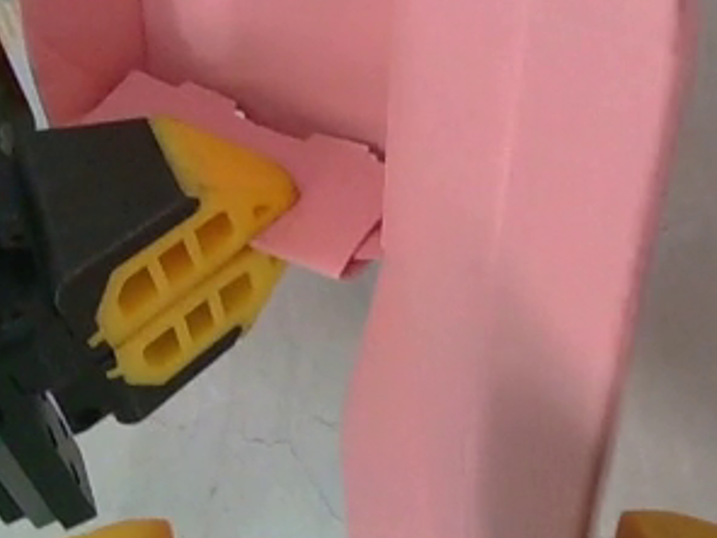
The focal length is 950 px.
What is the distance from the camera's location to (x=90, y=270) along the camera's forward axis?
20.6 centimetres

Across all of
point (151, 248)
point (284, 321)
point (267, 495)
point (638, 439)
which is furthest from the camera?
point (284, 321)

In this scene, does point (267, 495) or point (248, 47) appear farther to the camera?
point (267, 495)

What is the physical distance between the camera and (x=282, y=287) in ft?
1.341

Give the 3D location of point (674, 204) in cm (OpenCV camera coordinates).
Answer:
(8.4, -1.7, 25.0)

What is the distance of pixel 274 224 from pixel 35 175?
0.189ft

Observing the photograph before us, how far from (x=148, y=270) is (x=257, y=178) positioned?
0.034 metres

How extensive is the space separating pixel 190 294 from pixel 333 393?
0.444 feet

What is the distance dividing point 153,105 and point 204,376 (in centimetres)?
19.9

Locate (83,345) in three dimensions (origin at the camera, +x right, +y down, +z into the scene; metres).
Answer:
(-0.061, 0.017, 0.212)

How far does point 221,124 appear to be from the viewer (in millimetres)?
255

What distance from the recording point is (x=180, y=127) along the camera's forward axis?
234 mm

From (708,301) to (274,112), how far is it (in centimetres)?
12.2

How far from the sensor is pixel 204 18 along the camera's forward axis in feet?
0.841

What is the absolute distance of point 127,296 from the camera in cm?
21.7

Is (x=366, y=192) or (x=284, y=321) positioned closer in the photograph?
(x=366, y=192)

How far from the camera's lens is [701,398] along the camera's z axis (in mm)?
226

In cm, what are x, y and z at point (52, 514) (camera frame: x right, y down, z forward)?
(-7.5, 6.0, 23.8)

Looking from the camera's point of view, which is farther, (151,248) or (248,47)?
(248,47)

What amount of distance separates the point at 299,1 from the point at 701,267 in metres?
0.121

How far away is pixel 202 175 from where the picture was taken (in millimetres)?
222

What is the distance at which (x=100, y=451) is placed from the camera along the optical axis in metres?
0.514

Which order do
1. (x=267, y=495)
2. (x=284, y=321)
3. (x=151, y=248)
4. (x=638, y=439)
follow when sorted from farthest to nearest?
(x=284, y=321), (x=267, y=495), (x=638, y=439), (x=151, y=248)
